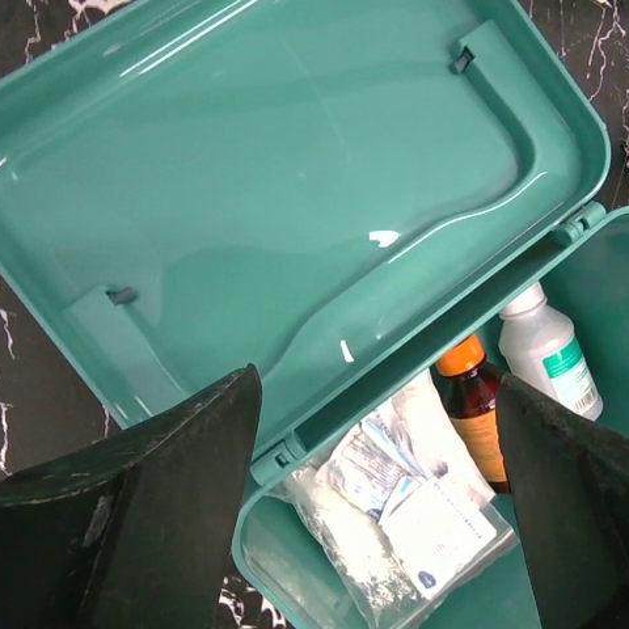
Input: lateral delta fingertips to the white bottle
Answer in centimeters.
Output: right: 9.3
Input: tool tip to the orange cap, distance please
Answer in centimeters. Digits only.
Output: 14.9
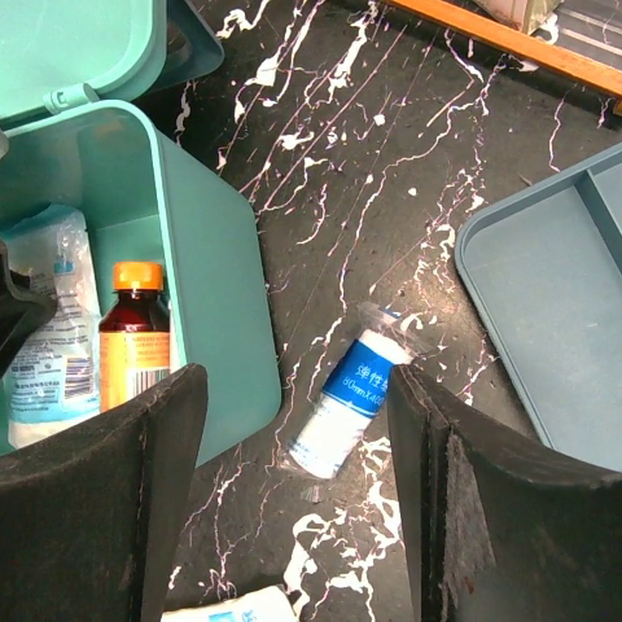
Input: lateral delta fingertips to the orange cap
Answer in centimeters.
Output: left: 10.1
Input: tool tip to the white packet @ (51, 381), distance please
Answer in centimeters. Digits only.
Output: 23.2
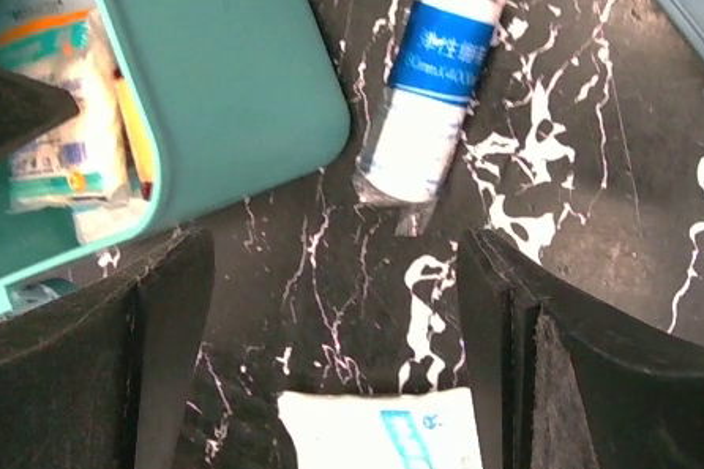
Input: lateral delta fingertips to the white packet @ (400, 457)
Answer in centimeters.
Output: right: 2.3
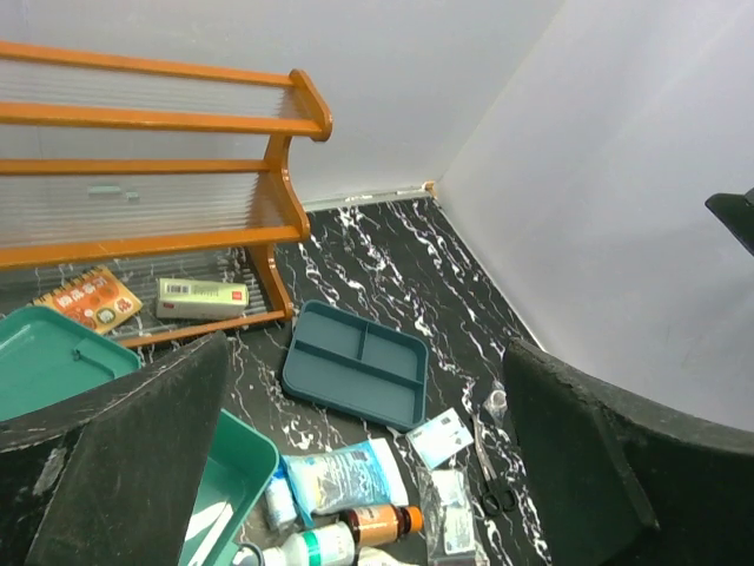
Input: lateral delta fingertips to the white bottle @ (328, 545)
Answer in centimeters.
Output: left: 4.3
